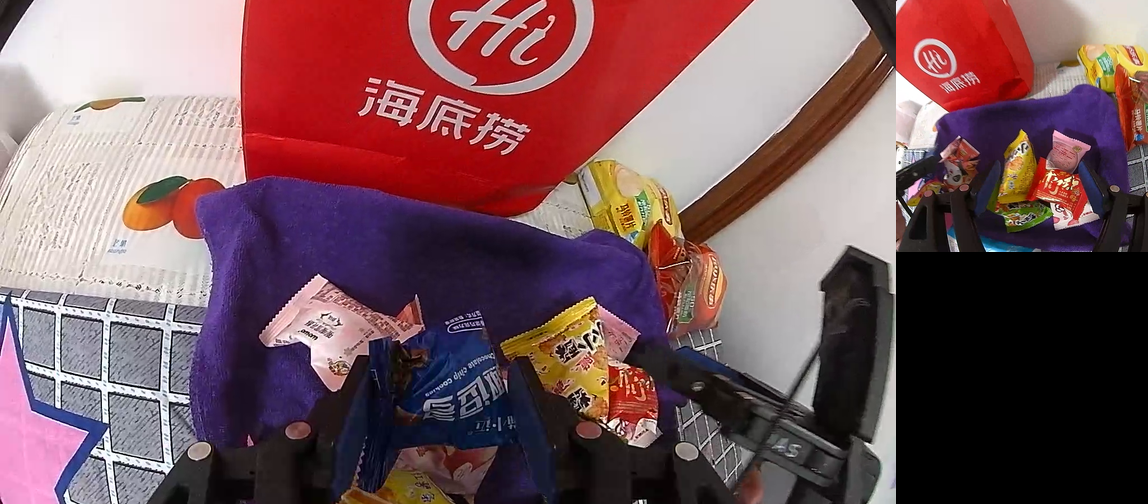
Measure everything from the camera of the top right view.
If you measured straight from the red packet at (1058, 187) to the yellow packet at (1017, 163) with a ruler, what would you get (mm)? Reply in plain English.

Estimated: 53 millimeters.

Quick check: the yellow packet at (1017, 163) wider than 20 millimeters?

Yes

